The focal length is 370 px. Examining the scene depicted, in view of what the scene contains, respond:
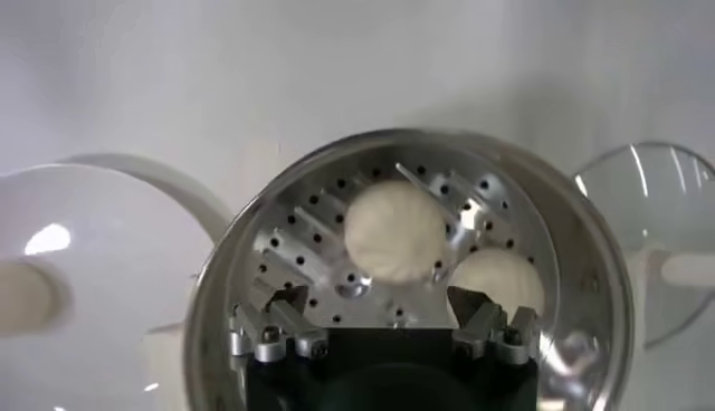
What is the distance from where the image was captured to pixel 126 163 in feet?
1.31

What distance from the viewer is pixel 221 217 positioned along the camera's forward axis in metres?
0.42

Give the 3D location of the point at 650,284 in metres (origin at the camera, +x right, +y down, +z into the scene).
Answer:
(0.404, 0.104, 0.513)

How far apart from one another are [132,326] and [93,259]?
3.44 inches

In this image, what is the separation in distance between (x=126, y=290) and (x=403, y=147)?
354 mm

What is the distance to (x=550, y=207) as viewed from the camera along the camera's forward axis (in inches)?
11.23

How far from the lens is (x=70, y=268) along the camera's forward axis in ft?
1.32

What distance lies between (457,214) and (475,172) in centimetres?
3.6

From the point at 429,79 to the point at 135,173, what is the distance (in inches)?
13.61

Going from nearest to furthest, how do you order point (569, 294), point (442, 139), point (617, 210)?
point (442, 139)
point (569, 294)
point (617, 210)

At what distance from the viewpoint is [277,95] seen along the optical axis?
0.41 meters

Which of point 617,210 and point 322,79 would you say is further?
point 617,210

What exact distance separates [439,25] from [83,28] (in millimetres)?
376

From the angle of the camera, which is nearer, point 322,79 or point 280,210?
point 280,210

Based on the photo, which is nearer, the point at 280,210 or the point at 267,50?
the point at 280,210

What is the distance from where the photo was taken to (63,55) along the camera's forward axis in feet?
1.23

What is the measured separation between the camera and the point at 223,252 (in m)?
0.23

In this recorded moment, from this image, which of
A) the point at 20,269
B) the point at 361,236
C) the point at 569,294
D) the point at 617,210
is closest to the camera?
the point at 361,236

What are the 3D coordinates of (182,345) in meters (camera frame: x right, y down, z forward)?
(-0.109, 0.083, 0.224)

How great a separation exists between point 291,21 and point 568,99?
1.137 ft

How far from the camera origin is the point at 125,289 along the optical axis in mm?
415

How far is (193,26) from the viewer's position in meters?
0.39

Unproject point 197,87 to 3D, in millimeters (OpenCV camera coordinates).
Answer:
(-177, -131, 397)
